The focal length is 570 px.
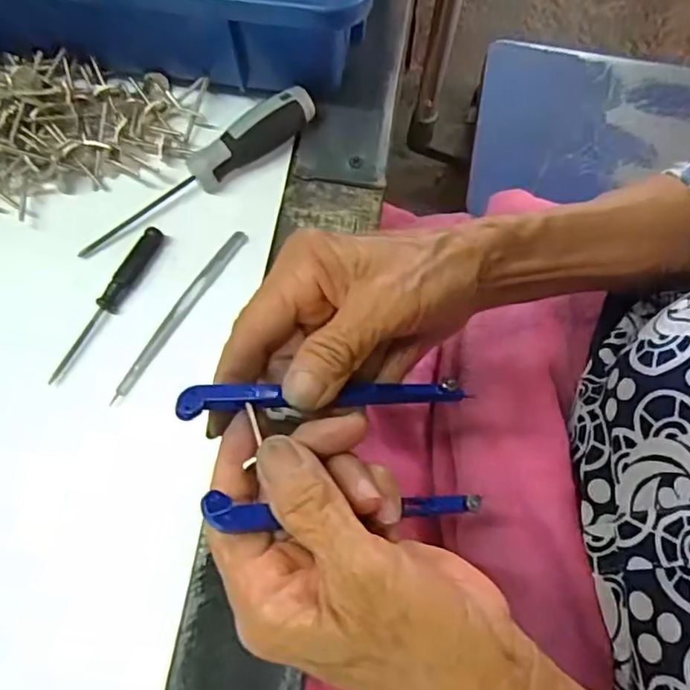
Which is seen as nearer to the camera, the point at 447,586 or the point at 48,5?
the point at 447,586

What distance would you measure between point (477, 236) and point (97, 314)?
18.9 cm

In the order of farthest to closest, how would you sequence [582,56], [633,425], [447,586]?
1. [582,56]
2. [633,425]
3. [447,586]

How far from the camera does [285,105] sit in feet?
1.022

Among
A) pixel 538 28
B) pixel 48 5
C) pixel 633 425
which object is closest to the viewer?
pixel 633 425

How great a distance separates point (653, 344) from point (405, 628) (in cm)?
18.9

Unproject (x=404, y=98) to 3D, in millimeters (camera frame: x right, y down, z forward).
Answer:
(129, -539, 1253)

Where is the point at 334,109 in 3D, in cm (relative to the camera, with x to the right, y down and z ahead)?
(-0.6, -13.6, 33.2)

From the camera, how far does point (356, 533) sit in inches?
6.79

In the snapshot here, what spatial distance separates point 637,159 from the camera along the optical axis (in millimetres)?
989

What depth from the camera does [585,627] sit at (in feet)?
0.913

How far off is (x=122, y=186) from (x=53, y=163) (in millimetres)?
35

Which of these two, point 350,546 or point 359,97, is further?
point 359,97

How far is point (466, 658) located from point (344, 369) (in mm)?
103

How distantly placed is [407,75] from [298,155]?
1071 millimetres

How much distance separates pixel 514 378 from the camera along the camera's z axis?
0.326m

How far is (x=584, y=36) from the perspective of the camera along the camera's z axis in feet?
4.421

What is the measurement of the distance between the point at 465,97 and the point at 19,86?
108.2 cm

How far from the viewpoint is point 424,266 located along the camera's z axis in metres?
0.220

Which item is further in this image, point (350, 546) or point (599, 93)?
point (599, 93)

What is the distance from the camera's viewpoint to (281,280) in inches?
8.73

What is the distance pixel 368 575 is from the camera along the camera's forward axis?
16.0 cm

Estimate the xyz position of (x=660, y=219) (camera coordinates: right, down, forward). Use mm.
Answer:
(160, -64, 292)
